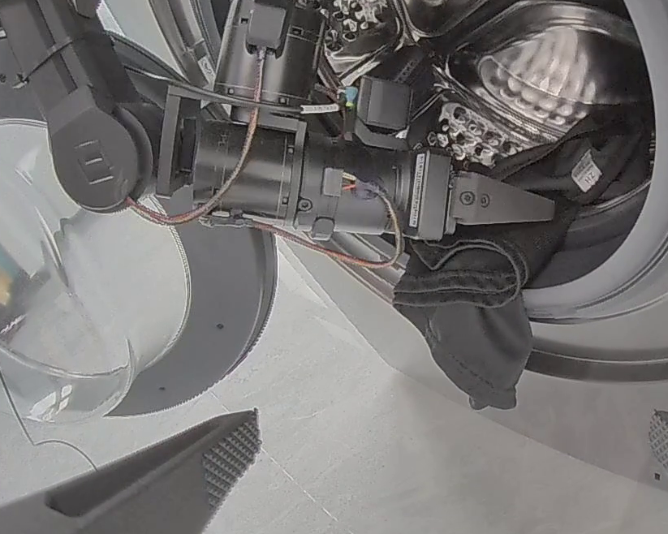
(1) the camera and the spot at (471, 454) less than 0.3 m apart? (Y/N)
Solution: N.
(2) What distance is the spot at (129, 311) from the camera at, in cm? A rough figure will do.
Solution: 38 cm.
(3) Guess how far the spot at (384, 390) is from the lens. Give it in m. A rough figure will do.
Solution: 0.68 m.
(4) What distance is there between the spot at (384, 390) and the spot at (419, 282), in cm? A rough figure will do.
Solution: 44 cm.
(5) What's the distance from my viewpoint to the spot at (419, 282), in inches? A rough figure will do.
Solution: 11 in.
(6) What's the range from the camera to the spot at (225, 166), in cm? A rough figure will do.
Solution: 21 cm.
